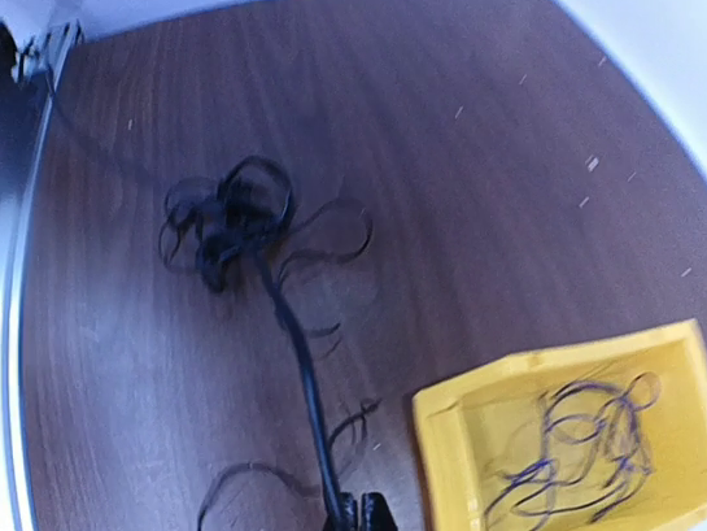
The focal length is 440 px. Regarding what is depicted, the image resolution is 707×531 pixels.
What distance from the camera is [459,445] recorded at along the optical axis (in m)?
0.21

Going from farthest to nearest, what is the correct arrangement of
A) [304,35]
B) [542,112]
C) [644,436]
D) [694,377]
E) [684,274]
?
1. [304,35]
2. [542,112]
3. [684,274]
4. [644,436]
5. [694,377]

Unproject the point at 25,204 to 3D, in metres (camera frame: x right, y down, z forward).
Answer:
(-0.304, -0.059, 0.327)

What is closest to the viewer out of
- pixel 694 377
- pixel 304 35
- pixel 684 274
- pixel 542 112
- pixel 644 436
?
pixel 694 377

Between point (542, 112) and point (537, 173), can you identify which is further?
point (542, 112)

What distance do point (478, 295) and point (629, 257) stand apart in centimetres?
15.5

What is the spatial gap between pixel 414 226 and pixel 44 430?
31.4 cm

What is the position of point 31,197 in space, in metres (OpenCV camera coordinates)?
(-0.299, -0.065, 0.331)

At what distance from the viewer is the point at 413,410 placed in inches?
10.53

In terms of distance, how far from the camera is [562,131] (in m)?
0.40

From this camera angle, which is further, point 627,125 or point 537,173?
point 627,125

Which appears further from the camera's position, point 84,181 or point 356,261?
point 84,181

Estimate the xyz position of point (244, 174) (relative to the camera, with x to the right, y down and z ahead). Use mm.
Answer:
(-89, -74, 348)

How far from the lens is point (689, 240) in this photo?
1.133ft

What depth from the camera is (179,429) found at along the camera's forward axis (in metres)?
0.25

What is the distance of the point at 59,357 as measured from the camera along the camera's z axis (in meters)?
0.27

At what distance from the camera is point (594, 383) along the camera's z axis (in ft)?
0.88

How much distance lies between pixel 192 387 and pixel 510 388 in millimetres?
198

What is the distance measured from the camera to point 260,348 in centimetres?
28.2

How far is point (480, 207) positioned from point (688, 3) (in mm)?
411

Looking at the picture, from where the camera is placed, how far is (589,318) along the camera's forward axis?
0.30 m

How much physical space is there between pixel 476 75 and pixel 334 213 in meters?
0.24

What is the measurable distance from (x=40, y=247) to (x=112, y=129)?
0.447ft
